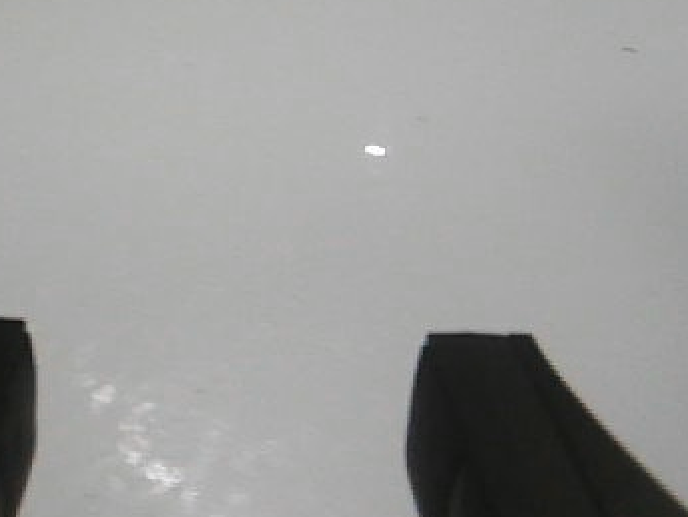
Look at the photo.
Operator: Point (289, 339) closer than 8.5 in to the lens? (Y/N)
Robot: N.
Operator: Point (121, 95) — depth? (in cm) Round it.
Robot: 67 cm.
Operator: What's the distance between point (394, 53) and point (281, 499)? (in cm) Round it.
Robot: 38 cm.
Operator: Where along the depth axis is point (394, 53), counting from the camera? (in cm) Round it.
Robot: 71 cm.
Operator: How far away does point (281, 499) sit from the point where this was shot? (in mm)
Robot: 430 mm.
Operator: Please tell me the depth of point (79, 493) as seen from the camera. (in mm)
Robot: 430 mm.
